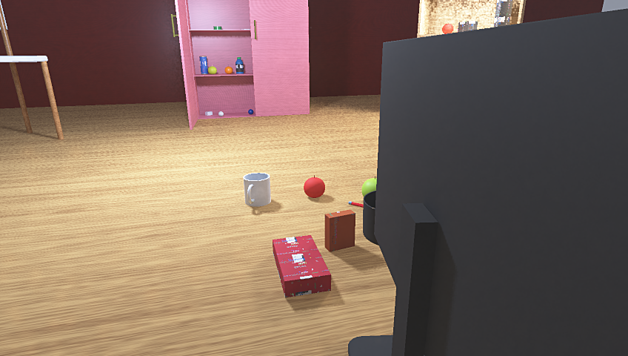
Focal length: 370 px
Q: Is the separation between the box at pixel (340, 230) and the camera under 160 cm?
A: yes
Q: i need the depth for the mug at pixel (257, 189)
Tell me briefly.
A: Somewhere near 115.4 cm.
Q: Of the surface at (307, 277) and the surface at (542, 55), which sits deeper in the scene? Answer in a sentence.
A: The surface at (307, 277) sits farther back.
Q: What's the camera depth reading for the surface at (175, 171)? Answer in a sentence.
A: The surface at (175, 171) sits about 153.2 cm away.
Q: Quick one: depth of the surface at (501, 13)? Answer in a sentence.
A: The camera is 237.7 cm from the surface at (501, 13).
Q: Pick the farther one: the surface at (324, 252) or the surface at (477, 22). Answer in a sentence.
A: The surface at (477, 22), it's more distant.
